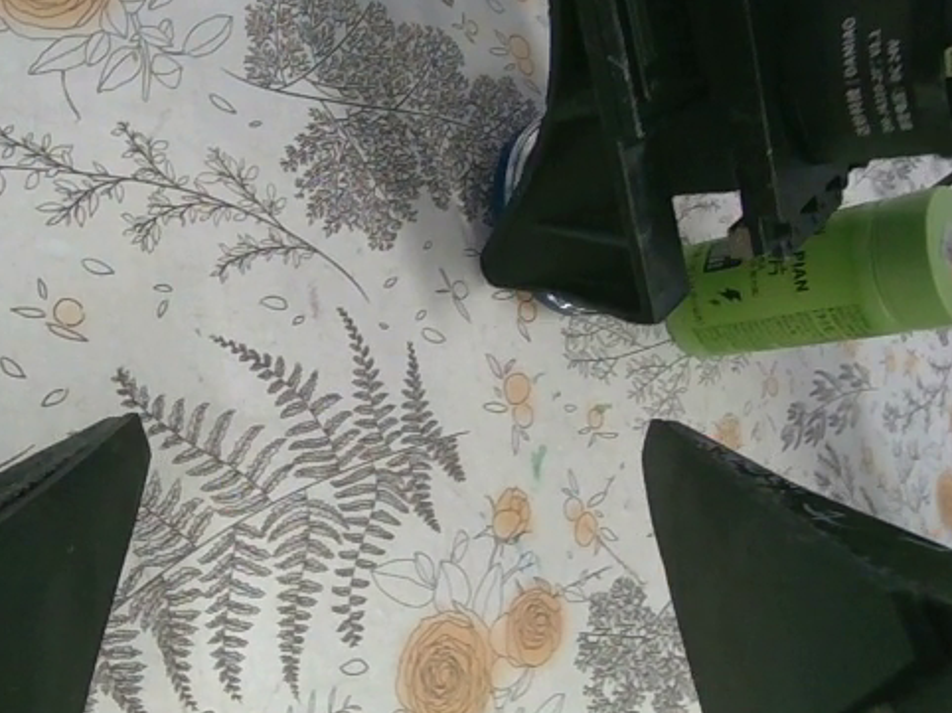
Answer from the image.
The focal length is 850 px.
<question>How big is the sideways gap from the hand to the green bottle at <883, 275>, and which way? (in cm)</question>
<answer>Right: 16.8 cm</answer>
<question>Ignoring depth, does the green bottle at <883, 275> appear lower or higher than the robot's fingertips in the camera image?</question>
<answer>Higher</answer>
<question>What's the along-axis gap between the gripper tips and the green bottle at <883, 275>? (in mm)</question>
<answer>About 122 mm</answer>
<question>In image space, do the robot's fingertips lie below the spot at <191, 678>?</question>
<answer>No</answer>
